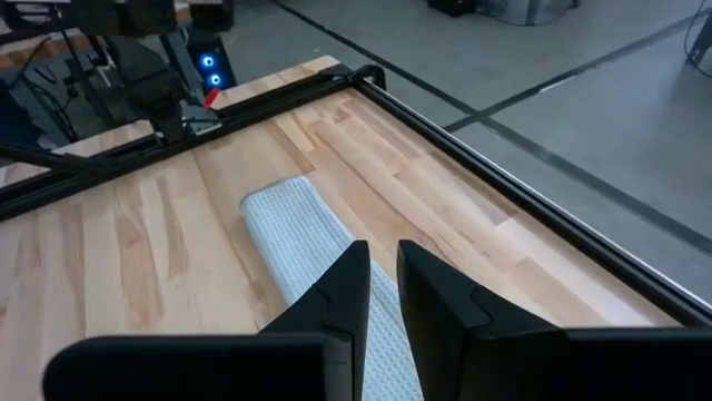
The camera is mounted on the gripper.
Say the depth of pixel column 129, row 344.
3.5 cm.
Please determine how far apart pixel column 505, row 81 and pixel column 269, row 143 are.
225.4 cm.
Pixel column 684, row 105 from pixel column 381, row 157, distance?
238.7 cm.
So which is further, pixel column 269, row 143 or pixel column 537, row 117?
Pixel column 537, row 117.
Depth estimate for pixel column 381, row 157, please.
59.0 cm.
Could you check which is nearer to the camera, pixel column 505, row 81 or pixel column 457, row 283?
Pixel column 457, row 283.
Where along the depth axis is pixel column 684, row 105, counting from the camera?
204.5 cm.
